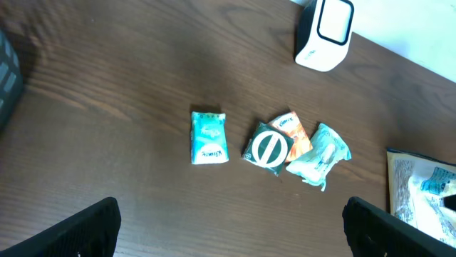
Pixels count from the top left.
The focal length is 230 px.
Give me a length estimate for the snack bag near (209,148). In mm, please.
Around 72 mm, longest side.

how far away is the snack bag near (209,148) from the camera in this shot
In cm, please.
Its depth is about 32.9 cm.

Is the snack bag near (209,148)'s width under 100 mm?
Yes.

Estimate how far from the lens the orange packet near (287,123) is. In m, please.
About 0.389 m from the camera.

